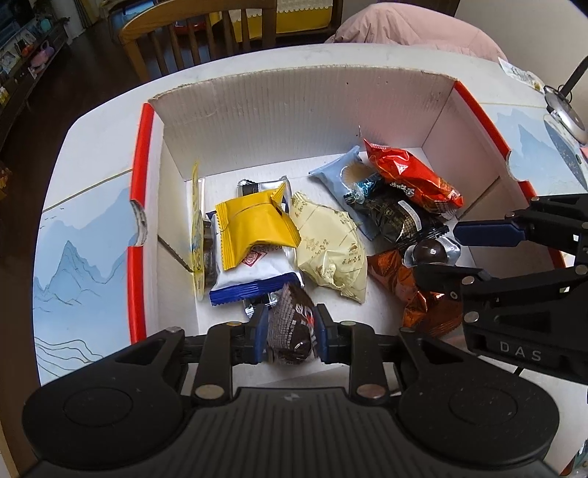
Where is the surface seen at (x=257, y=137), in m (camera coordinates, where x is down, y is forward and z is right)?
(-0.096, 0.232, -0.030)

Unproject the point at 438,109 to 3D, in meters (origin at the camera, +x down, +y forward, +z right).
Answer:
(-0.140, 0.228, 0.151)

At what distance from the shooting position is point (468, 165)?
0.214 m

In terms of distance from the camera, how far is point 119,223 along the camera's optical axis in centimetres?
24.3

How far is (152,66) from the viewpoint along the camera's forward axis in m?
1.479

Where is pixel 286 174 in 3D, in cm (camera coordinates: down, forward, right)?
(-6.9, 26.4, -0.4)

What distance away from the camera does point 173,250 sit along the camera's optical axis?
184 millimetres

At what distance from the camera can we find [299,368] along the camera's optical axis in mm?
199

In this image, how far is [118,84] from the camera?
4.843 ft

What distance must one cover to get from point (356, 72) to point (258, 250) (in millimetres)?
161

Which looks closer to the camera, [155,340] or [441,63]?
[155,340]

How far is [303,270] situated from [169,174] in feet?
0.436

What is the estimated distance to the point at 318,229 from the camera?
0.638ft

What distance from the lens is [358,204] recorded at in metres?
0.229

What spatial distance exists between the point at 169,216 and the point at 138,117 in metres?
0.224

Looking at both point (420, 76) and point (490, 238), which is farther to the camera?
point (420, 76)

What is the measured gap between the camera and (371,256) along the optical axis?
8.72 inches

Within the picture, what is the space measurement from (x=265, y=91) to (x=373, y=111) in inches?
4.10

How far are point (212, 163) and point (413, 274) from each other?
0.654 ft

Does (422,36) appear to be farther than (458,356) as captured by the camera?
Yes

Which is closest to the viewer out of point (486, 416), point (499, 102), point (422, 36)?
point (486, 416)

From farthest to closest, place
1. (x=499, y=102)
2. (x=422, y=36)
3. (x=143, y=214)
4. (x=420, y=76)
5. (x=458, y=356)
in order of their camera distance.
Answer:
(x=422, y=36) > (x=499, y=102) > (x=420, y=76) > (x=143, y=214) > (x=458, y=356)

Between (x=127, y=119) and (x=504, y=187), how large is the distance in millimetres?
441
